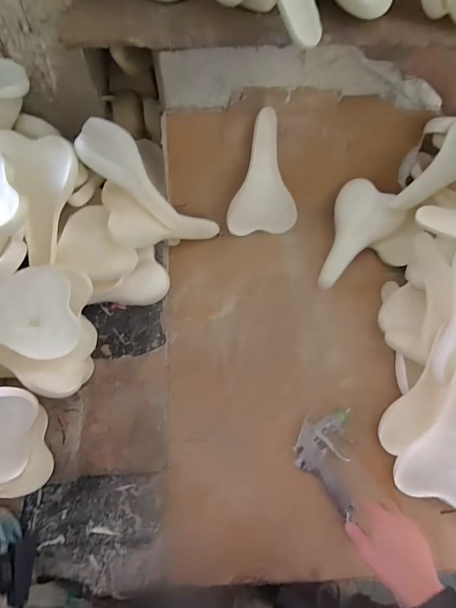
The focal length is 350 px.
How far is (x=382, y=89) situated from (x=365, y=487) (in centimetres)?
77.1

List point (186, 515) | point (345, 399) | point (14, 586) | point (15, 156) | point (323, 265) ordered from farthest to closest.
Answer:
point (323, 265) > point (345, 399) > point (186, 515) > point (15, 156) > point (14, 586)

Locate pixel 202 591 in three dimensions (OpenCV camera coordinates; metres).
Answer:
(-0.081, 0.931, 1.142)

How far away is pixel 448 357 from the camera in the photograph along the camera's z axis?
594mm

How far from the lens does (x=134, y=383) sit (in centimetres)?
70.7

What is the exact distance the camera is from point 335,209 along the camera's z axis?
32.50 inches

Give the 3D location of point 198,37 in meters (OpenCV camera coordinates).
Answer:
(-0.048, -0.429, 0.567)

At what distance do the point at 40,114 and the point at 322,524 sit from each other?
1.011m

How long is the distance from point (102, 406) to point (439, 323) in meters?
0.669

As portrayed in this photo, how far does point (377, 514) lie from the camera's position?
49.1cm

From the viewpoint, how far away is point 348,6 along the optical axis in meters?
0.565

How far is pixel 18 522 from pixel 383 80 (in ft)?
3.527

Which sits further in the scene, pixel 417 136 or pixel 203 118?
pixel 417 136

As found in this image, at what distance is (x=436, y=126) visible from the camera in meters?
0.748

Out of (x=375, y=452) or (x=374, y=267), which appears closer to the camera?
(x=375, y=452)

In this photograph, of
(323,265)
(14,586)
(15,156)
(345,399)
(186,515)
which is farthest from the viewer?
(323,265)

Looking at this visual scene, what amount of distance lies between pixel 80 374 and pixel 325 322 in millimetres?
494

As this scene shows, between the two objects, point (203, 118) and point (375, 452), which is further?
point (203, 118)

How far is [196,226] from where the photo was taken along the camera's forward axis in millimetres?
802

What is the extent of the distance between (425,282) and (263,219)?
1.196 feet

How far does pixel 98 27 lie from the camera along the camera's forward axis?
1.931 feet

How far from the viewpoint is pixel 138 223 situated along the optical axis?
0.708 meters

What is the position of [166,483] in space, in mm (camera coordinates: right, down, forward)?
(-111, 328, 643)
